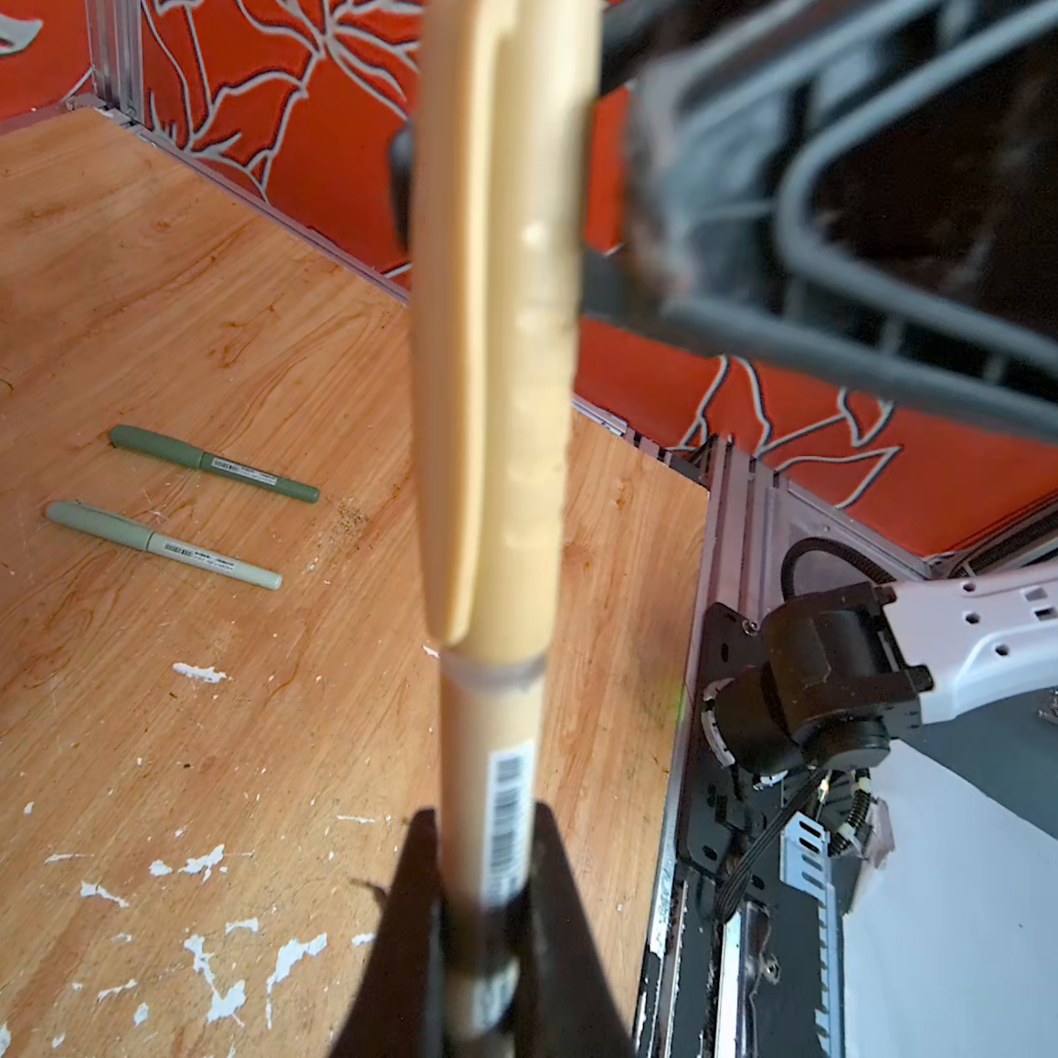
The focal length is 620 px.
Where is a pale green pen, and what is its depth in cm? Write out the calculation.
Location: (75, 515)
Opposite edges: (48, 507), (282, 579)
Span in the image = sqrt((282 - 48)**2 + (579 - 507)**2) = 245 px
Real span ~ 14.1 cm
Depth = focal length * real span / span in the image = 620 * 14.1 / 245 = 35.7 cm
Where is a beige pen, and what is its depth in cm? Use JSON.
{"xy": [513, 20], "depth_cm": 4.3}
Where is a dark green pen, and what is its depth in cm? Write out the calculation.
Location: (136, 439)
Opposite edges: (111, 432), (319, 493)
Span in the image = sqrt((319 - 111)**2 + (493 - 432)**2) = 217 px
Real span ~ 13.9 cm
Depth = focal length * real span / span in the image = 620 * 13.9 / 217 = 39.7 cm
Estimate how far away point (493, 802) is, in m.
0.066
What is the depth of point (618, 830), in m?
0.384
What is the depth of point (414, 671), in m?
0.395
